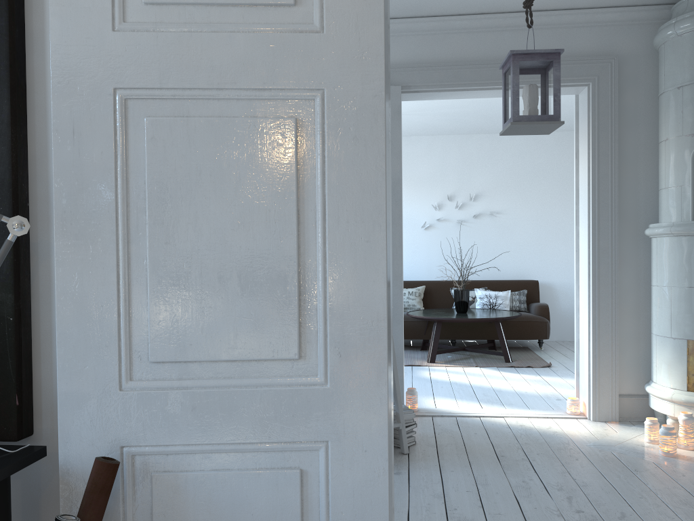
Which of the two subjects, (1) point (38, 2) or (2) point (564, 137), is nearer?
(1) point (38, 2)

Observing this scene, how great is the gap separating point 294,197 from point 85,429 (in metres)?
0.63

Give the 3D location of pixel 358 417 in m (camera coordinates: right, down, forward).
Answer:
(0.02, 0.30, 1.24)

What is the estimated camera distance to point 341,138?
1222mm

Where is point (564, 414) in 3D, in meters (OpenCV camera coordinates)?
(1.56, 1.02, 4.29)

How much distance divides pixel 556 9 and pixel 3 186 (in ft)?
12.6

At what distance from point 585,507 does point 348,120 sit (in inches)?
91.3

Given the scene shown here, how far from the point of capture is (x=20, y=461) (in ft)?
3.86

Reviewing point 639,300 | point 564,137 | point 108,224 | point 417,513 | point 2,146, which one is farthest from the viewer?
point 564,137

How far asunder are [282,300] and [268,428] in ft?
0.86

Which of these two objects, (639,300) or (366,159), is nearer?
(366,159)

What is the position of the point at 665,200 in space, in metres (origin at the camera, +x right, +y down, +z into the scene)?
(2.03, -0.45, 3.84)

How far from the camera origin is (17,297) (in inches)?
52.9

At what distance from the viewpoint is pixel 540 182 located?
318 inches

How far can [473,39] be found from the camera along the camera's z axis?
4235mm

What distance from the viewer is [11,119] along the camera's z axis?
1.33 metres

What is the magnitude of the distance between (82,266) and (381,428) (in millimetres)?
687

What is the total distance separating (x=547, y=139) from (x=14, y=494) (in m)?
7.83

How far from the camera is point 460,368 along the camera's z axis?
20.4 feet

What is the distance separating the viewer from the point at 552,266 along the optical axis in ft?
26.5

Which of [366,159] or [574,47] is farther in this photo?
[574,47]

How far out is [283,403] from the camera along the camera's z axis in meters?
1.23

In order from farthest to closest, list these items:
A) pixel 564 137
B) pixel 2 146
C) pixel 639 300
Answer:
pixel 564 137, pixel 639 300, pixel 2 146
